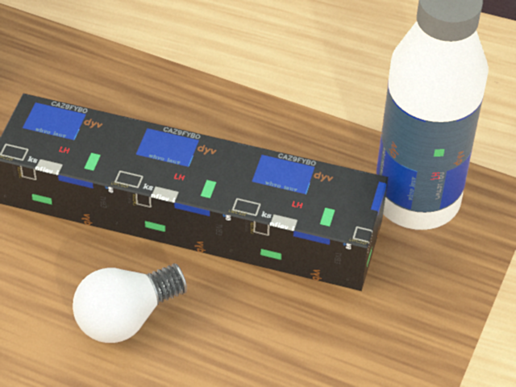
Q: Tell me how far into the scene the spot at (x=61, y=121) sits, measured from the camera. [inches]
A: about 31.6 in
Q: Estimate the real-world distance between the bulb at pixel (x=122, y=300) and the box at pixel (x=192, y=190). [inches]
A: about 2.9 in
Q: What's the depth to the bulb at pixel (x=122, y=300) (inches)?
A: about 29.1 in
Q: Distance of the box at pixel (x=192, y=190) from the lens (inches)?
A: about 30.5 in
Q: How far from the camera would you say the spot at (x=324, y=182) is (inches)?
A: about 30.7 in
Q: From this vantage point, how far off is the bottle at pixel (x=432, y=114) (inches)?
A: about 29.1 in
